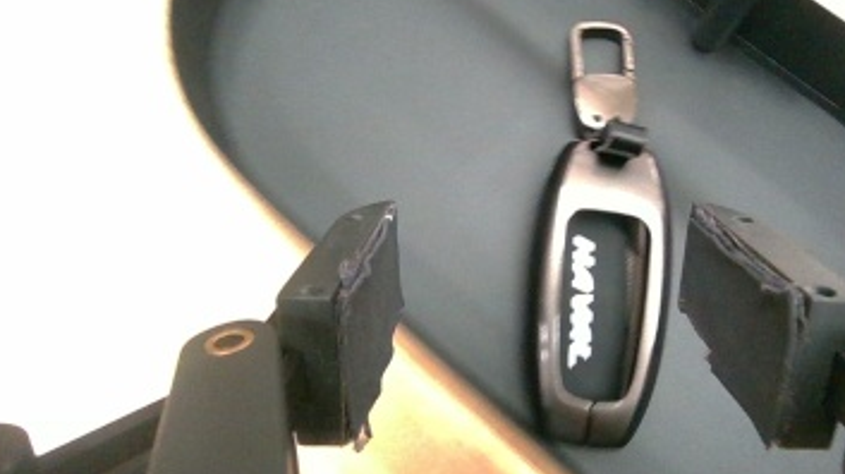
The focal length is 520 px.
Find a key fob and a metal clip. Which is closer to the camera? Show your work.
Key fob: at (604, 223), depth ≈ 15.7 cm
Metal clip: at (602, 89), depth ≈ 18.0 cm
Compare the depths: 15.7 < 18.0
Closer to the camera: key fob
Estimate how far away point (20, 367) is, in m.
0.153
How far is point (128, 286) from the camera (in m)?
0.160
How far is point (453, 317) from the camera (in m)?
0.162
